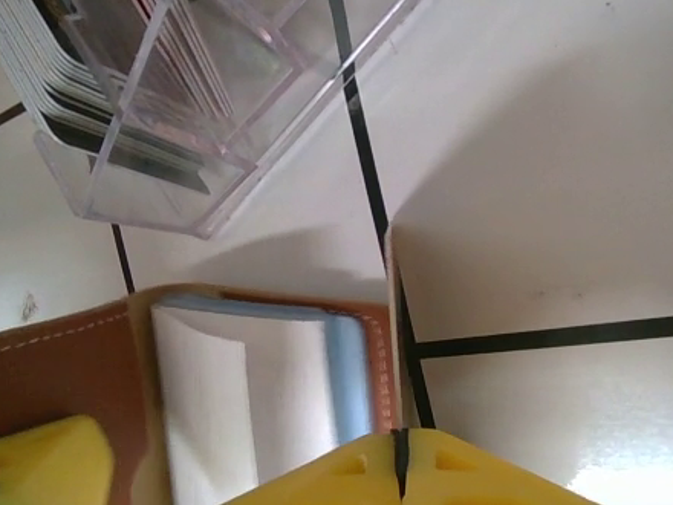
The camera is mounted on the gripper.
Would you say the point at x=646, y=485 is behind the point at x=28, y=133, depth-wise, from the camera's view? Format: JSON
Answer:
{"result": false}
distance from the point at x=614, y=118 to the point at x=447, y=499? [inches] No need to be exact. Format: JSON
Answer:
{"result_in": 3}
Tell me how far into the scene the point at x=25, y=84 sits, measured from the camera. [inches] No need to be exact. Format: JSON
Answer:
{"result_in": 5}
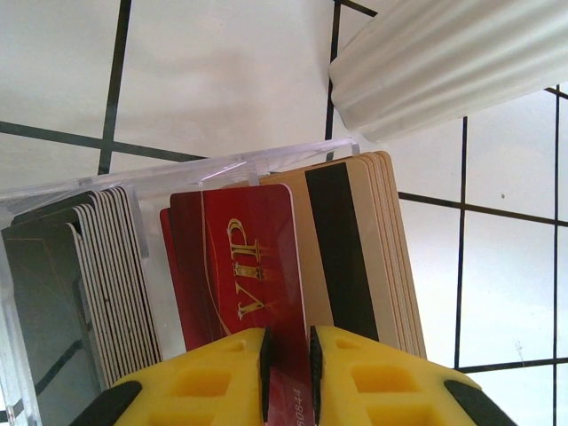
Would you say the point at x=227, y=256 is behind the point at x=506, y=91, depth-wise, from the camera's view? Format: JSON
Answer:
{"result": false}
distance from the point at x=161, y=366 to the point at x=193, y=33? [inches] No need to be exact. Format: JSON
Answer:
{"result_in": 5}
Tell me how far into the scene the point at x=161, y=366 sits, measured from the camera. [inches] No need to be exact. Format: JSON
Answer:
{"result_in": 3}
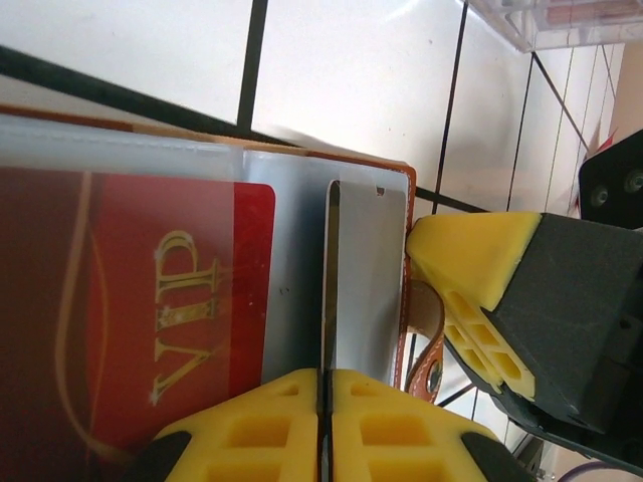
Would you say the point at x=281, y=48 is behind the point at x=562, y=143, depth-wise, from the camera's view? Format: JSON
Answer:
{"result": false}
distance from the point at x=444, y=293 to the point at x=599, y=71? [inches] No need to be exact. Format: JSON
Answer:
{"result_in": 17}
Tell me how far into the scene the point at x=599, y=71 sits, measured from the camera. [inches] No need to be exact. Format: JSON
Answer:
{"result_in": 16}
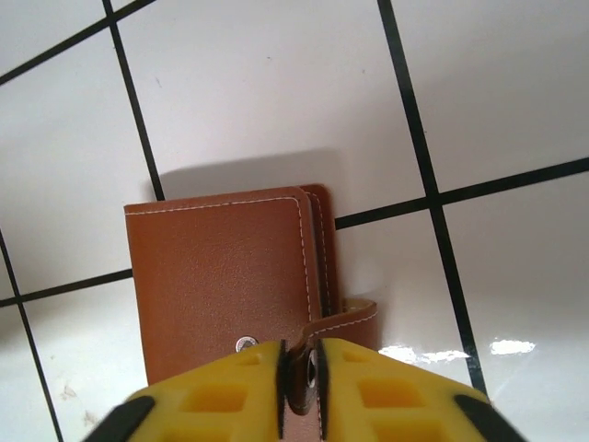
Would you say the point at x=474, y=246 is behind the point at x=92, y=132, depth-wise, from the camera's view? Format: JSON
Answer:
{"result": false}
distance from the point at x=457, y=401 to the point at x=513, y=184? [inches] No need to be exact. Format: JSON
Answer:
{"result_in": 3}
Tell me how far into the scene the point at x=390, y=377 sits, measured from the camera. [inches] No need to be exact. Format: JSON
Answer:
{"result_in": 3}
